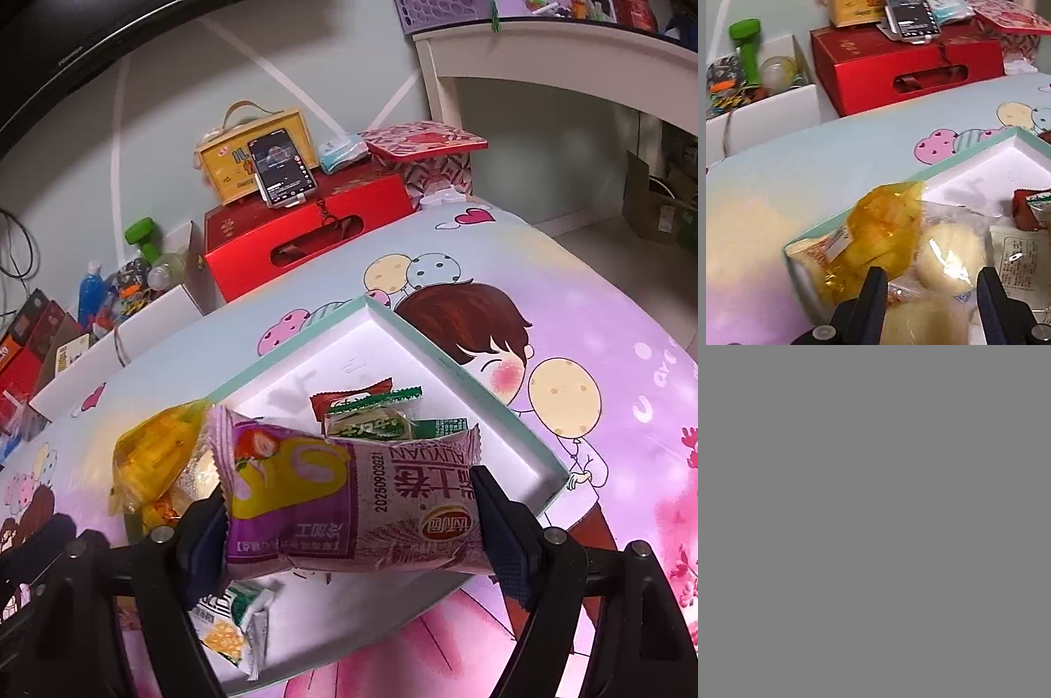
Input: distance camera the spot at (881, 120)
(Unit: millimeters)
Output: About 416 millimeters.
Input: How far off is the spot at (889, 155) from whoever took this picture? (Unit: millimeters)
Output: Somewhere near 360 millimeters.
Input: When you look at this photo, can you tell me which of the two, the spot at (896, 19) or the spot at (889, 165), is positioned farther away from the camera that took it?
Output: Farther: the spot at (896, 19)
